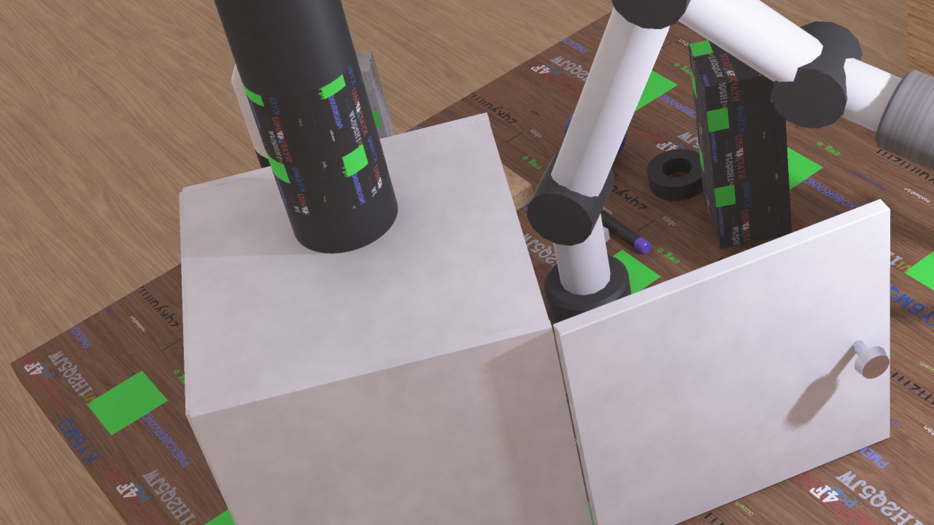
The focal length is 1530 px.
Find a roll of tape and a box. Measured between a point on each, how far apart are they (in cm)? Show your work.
Roll of tape: at (676, 184), depth ≈ 158.3 cm
Box: at (740, 148), depth ≈ 144.5 cm
Offset in the image plane ≈ 5.0 cm
Depth offset = 158.3 - 144.5 = 13.8 cm
Total distance = sqrt(offset in the image plane^2 + depth offset^2) = sqrt(5.0^2 + 13.8^2) = 14.7 cm
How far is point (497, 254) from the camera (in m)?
1.182
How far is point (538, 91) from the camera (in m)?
1.781
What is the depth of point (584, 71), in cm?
179.4
